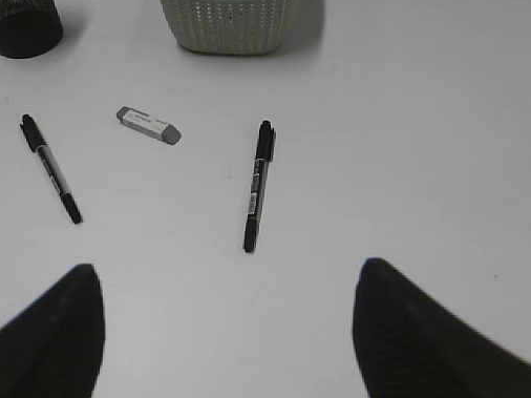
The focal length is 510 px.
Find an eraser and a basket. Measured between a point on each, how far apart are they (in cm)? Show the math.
Eraser: at (132, 119), depth: about 47.9 cm
Basket: at (230, 8), depth: about 48.9 cm
Offset across the image: about 13.9 cm
Depth offset = 48.9 - 47.9 = 1.0 cm
Total distance = sqrt(offset across the image^2 + depth offset^2) = sqrt(13.9^2 + 1.0^2) = 13.9 cm
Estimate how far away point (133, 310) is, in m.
0.374
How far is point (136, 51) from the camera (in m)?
0.554
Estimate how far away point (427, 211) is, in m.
0.420
